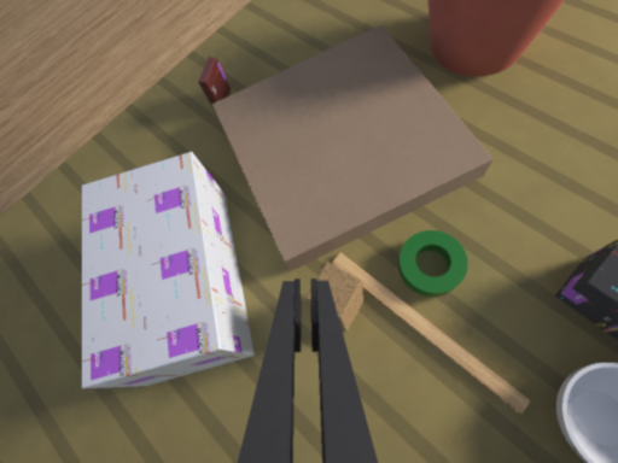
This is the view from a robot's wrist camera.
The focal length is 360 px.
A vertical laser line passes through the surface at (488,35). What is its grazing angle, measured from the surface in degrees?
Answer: 10
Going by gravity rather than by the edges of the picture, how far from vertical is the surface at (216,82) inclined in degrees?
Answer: 0
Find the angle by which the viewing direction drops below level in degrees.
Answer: 67
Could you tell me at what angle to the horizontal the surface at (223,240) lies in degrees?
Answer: 90
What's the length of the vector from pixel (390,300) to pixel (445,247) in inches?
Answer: 2.9
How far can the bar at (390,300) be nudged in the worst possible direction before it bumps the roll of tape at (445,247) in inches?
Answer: 0.6
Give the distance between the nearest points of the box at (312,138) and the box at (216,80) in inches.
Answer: 0.6
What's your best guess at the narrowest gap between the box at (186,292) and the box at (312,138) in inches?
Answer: 1.3
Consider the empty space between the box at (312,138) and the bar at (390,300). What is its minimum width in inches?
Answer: 0.3
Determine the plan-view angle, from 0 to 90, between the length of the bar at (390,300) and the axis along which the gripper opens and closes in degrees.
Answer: 43
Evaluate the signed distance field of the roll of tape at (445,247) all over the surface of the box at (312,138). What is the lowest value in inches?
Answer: 1.1
